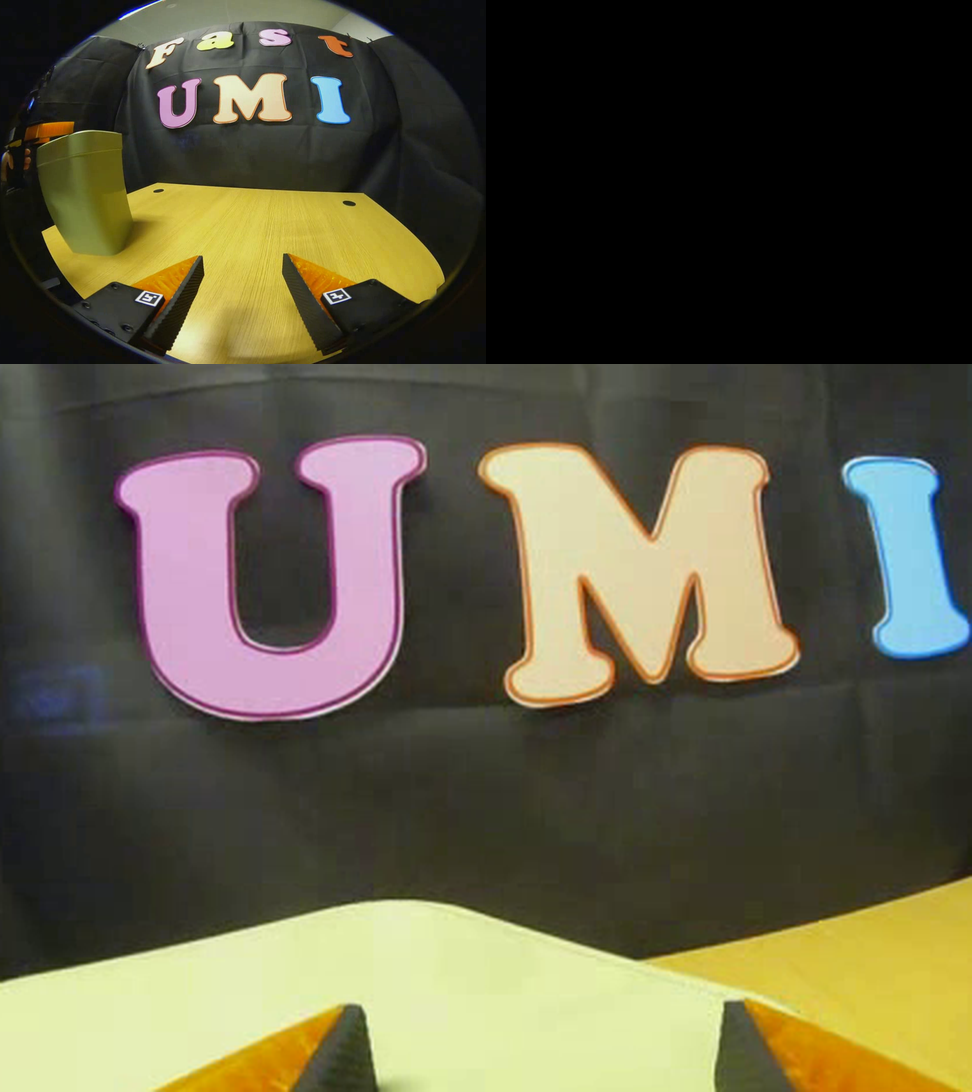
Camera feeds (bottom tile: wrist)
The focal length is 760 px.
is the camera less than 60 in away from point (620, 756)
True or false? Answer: True.
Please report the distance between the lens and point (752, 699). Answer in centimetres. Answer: Maybe 73.5 cm.
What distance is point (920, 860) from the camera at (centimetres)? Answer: It's roughly 78.8 cm from the lens.
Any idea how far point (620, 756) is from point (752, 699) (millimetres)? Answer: 161 mm
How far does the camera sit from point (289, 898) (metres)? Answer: That's 0.675 m.
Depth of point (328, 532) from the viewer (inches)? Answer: It's roughly 25.7 in from the lens.
